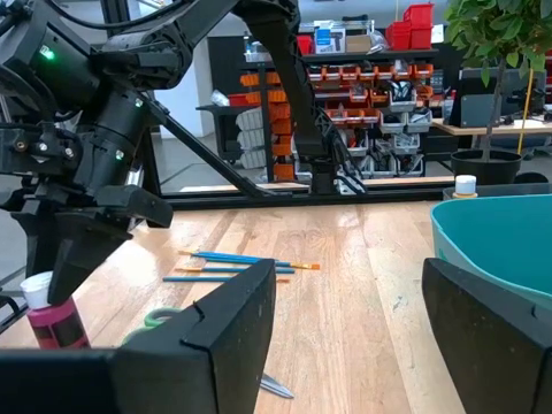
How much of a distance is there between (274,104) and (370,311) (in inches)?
93.16

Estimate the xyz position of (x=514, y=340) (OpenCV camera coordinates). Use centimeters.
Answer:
(4.2, 2.4, 6.2)

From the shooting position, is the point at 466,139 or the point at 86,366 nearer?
the point at 86,366

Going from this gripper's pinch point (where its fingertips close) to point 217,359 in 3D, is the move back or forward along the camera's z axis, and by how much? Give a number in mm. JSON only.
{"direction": "back", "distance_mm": 45}

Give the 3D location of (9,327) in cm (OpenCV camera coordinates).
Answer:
(-29.4, 13.3, 43.9)

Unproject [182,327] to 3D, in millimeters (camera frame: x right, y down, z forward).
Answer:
(-16, 21, 67)

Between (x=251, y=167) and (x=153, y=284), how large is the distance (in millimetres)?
2518

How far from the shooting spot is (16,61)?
0.294 m

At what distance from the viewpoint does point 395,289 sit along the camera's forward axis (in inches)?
17.04

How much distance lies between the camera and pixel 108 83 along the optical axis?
36.4cm

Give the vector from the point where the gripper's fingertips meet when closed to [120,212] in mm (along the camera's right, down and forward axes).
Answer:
(-141, -15, 194)

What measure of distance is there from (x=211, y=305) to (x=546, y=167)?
402.3cm

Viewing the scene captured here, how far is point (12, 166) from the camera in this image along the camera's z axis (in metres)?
0.286

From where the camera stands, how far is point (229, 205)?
76.4 centimetres

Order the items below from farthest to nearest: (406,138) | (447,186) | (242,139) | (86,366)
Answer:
(242,139) > (406,138) > (447,186) > (86,366)

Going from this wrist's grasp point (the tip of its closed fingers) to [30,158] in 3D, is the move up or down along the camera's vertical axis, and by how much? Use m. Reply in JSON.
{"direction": "up", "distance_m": 0.056}

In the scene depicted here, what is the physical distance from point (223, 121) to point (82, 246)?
3.333m

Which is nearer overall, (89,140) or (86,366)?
(86,366)

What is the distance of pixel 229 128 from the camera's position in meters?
3.562

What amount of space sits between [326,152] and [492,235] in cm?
41.2

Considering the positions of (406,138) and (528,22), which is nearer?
(528,22)

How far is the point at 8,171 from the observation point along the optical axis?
0.939 feet

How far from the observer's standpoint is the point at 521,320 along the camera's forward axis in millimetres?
63

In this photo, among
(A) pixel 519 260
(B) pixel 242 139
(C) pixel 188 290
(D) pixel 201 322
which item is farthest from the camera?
(B) pixel 242 139

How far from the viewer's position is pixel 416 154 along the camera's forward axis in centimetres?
227.9

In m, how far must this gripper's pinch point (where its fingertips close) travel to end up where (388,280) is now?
0.373

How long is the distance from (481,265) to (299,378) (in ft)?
0.687
